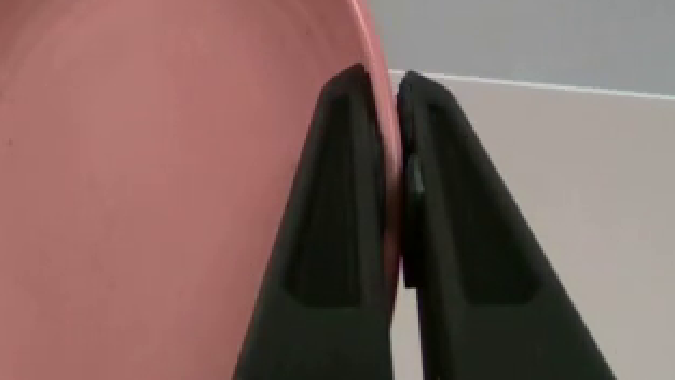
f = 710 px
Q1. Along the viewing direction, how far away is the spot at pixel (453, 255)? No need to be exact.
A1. Somewhere near 86 mm.

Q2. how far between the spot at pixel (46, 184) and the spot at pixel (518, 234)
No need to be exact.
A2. Straight line: 130 mm.

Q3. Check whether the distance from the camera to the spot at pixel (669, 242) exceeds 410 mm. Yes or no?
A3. Yes.

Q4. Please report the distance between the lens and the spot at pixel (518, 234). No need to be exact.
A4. It's roughly 88 mm from the lens.

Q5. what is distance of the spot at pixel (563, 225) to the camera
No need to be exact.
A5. Depth: 544 mm.

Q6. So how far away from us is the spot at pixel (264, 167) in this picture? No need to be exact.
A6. The depth is 145 mm.

